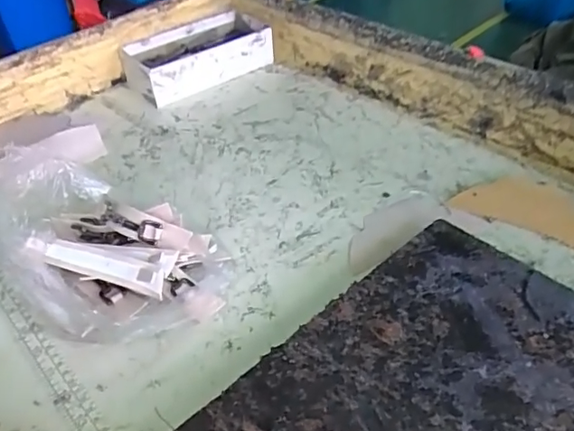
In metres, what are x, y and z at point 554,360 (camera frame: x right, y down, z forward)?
(0.172, 0.093, 0.346)

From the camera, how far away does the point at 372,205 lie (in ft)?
1.662

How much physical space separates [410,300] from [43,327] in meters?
0.285

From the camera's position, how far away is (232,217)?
0.506 meters

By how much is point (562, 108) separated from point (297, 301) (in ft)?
1.037

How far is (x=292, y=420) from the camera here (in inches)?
12.87

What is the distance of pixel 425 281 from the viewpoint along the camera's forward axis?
1.313ft

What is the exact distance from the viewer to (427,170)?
1.765 ft

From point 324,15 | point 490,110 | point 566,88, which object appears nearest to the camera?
point 566,88

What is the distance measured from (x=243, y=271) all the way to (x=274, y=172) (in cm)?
14.1

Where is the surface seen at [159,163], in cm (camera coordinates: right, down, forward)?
(-14.2, -5.7, 58.3)

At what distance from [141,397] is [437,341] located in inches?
8.19

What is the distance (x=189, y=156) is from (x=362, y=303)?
0.288 meters

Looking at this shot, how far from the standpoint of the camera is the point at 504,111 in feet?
1.821

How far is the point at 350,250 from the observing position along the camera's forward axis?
464 mm

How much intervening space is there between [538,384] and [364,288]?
0.417 feet

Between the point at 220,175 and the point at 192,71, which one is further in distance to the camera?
the point at 192,71

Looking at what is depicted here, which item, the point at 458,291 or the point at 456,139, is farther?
the point at 456,139

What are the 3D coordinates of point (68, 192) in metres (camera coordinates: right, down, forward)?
(-0.207, -0.022, 0.495)

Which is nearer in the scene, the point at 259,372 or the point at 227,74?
the point at 259,372

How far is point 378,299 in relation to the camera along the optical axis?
15.39 inches

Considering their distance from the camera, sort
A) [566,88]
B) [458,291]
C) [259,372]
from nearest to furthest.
[259,372] < [458,291] < [566,88]

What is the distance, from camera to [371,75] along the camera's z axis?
663 mm
